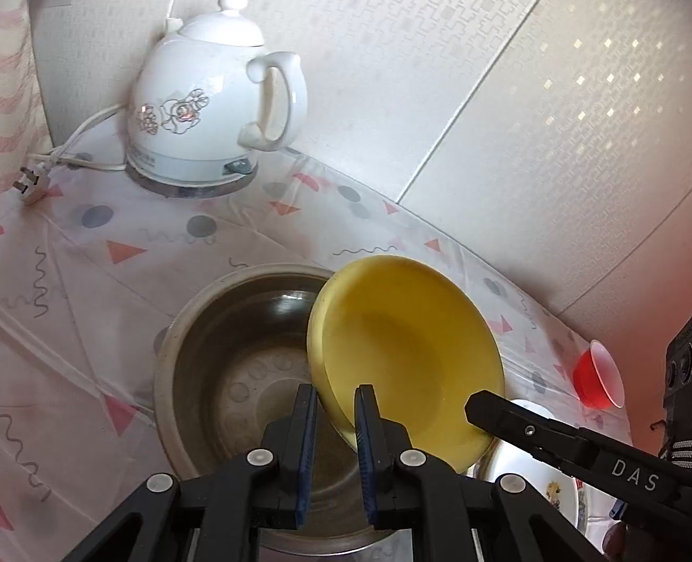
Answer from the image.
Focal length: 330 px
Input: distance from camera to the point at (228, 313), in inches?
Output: 7.3
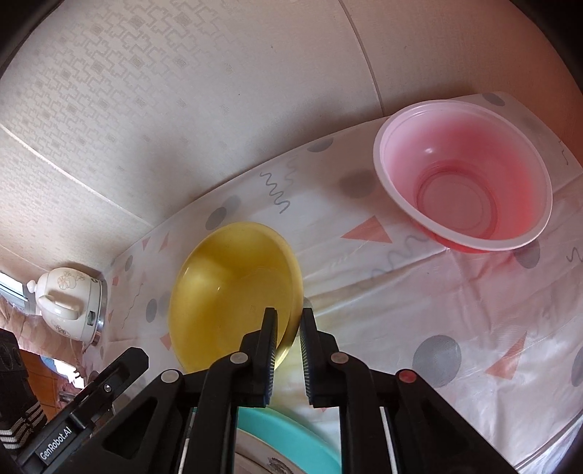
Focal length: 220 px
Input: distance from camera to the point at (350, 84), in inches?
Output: 7.6
